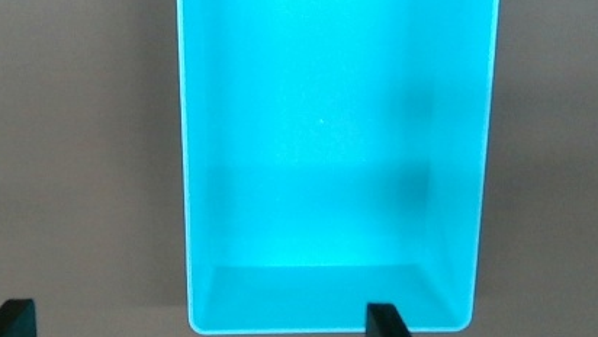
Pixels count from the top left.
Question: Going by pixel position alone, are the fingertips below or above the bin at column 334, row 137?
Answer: Below

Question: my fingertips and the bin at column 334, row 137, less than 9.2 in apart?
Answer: No

